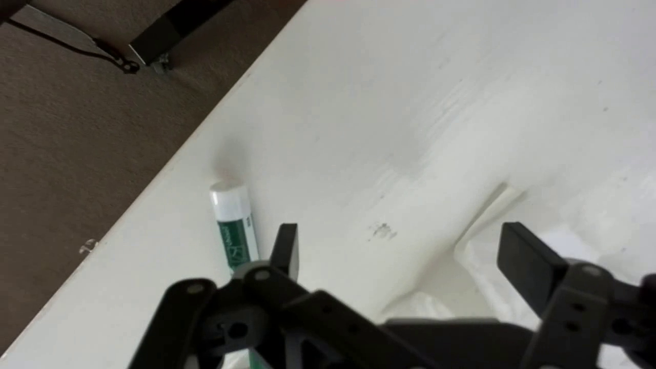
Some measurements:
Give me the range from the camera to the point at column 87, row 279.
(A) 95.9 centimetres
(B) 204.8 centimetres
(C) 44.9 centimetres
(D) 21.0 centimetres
(D)
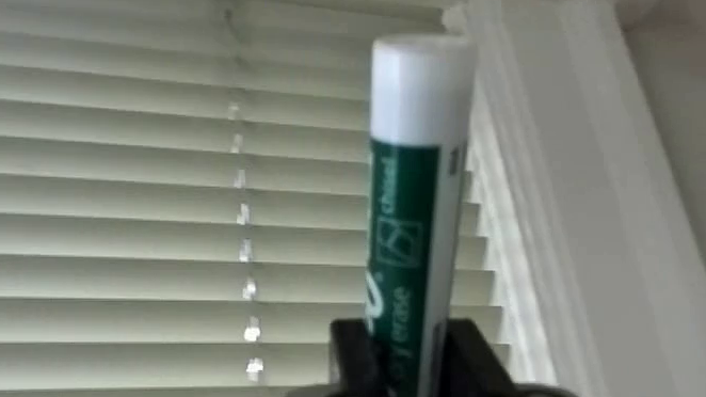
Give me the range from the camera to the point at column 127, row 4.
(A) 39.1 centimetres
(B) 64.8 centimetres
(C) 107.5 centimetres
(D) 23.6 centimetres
(A)
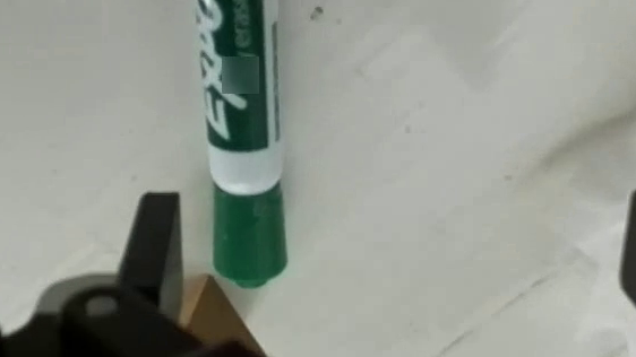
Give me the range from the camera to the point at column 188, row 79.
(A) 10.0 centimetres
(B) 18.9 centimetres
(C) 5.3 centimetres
(B)
